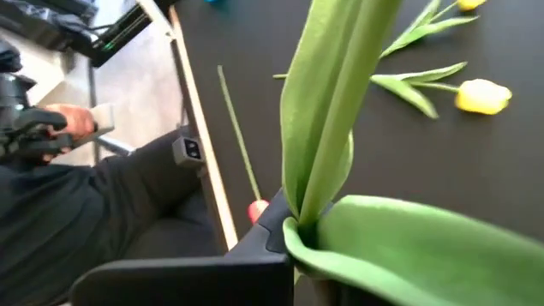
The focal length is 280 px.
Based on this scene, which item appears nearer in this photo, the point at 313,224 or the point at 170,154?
the point at 313,224

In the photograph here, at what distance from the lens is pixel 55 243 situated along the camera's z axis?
0.70 m

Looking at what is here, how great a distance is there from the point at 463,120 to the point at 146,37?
2408mm

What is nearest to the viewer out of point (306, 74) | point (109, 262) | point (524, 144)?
point (306, 74)

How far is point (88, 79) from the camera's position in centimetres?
250.0

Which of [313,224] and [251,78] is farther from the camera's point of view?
[251,78]

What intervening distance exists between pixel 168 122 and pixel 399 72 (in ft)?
5.55

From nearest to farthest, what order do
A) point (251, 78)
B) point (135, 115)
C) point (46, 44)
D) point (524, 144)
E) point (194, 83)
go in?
point (524, 144) < point (251, 78) < point (194, 83) < point (46, 44) < point (135, 115)

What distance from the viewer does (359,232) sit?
69 millimetres

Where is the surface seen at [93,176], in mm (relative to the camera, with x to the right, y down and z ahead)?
(-570, 74, 894)

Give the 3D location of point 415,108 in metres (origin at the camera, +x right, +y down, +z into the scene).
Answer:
(0.199, -0.062, 0.378)

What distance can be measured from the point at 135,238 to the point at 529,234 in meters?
0.88

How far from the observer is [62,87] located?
269.1 cm

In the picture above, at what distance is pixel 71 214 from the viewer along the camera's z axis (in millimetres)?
764

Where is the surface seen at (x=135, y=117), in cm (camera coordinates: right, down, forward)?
(-99.5, -26.4, 204.5)

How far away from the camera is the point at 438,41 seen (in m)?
0.38

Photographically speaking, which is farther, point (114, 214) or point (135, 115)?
point (135, 115)

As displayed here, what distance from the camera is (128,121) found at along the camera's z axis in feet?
6.80

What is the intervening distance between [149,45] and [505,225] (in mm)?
2413

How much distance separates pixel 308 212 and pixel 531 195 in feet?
1.16

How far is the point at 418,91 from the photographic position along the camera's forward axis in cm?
37.7

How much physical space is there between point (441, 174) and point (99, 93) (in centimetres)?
266.7

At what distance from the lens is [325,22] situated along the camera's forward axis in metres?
0.08
